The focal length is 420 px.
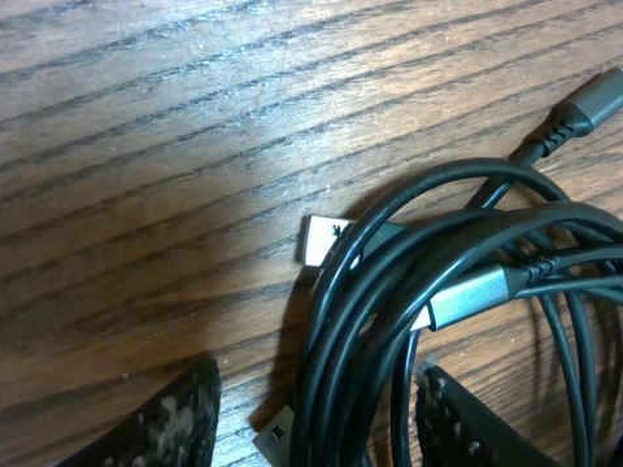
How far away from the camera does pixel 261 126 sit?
96 mm

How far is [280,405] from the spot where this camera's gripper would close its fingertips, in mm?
17

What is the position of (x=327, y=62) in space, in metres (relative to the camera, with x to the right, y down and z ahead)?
(0.004, -0.040, 0.099)

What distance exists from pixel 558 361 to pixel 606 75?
90mm

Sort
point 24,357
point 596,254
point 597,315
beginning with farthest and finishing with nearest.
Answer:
point 597,315
point 596,254
point 24,357

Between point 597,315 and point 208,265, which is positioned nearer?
point 208,265

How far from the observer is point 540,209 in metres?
0.104

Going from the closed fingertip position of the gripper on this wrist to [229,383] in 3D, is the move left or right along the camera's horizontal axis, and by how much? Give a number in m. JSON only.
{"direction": "left", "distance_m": 0.022}

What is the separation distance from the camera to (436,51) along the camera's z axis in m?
0.107

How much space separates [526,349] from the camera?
0.129 metres

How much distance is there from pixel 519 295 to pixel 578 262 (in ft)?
0.070

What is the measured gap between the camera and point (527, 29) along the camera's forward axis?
0.375 ft

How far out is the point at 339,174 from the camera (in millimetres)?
103

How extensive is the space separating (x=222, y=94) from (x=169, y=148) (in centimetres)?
1.7

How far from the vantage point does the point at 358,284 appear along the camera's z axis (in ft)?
0.320

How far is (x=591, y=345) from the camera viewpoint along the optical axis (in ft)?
0.417

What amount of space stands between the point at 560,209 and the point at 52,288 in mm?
119

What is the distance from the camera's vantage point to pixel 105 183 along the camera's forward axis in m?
0.088

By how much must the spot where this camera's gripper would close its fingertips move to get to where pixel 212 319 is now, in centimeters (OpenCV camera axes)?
(-2.5, -1.4, 0.3)

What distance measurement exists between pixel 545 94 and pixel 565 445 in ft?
0.380

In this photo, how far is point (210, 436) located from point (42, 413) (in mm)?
36

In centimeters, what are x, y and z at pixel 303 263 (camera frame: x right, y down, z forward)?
(-0.2, 0.7, 10.3)

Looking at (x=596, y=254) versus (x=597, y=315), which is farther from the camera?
(x=597, y=315)

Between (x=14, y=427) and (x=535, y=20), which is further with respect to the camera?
(x=535, y=20)

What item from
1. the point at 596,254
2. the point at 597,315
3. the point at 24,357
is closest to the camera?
the point at 24,357

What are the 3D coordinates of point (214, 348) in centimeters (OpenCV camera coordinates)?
(-2.3, 2.7, 9.9)

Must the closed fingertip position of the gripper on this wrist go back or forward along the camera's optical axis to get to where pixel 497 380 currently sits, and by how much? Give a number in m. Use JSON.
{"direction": "forward", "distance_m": 0.031}
